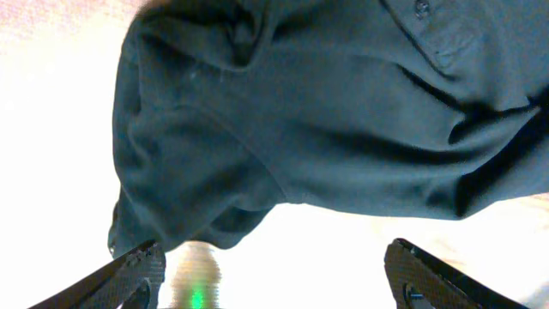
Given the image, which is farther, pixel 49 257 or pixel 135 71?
pixel 49 257

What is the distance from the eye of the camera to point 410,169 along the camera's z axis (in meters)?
0.236

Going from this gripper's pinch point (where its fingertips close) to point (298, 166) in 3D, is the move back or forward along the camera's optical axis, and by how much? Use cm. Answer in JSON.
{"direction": "forward", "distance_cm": 12.3}

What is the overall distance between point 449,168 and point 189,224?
0.226m

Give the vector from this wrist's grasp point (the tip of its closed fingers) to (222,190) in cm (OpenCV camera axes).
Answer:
(-4.0, -0.6, 11.7)

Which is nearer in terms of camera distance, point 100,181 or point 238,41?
point 238,41

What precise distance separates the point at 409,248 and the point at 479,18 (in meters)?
0.195

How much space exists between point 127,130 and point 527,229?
459mm

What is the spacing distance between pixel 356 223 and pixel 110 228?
8.52 inches

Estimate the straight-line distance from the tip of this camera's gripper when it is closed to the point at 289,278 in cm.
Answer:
21.9

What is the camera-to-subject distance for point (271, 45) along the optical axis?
0.578 feet

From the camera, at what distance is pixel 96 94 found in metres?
0.169

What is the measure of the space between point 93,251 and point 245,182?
0.136 meters

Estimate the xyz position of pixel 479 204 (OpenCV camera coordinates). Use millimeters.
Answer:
(197, 49, 268)

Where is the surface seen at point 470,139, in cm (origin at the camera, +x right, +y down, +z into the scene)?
(16.6, -1.3, 23.6)

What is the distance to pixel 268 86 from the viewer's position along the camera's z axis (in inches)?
7.54

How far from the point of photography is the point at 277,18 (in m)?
0.169

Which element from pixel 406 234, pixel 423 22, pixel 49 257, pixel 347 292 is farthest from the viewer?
pixel 347 292

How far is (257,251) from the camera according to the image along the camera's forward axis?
262 mm

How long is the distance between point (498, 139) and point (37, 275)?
0.405 metres

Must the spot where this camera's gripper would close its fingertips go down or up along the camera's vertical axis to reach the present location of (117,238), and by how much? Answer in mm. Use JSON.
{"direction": "down", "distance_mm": 31}

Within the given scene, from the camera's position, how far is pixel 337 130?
0.215m

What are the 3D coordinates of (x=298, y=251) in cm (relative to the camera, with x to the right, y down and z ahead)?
(2.3, 9.6, 27.5)

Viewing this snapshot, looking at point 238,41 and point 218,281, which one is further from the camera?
point 218,281

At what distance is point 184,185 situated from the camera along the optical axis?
208 millimetres

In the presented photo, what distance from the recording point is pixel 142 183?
7.81 inches

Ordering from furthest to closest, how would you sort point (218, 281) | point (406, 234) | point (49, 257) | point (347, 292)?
point (347, 292) > point (406, 234) > point (218, 281) > point (49, 257)
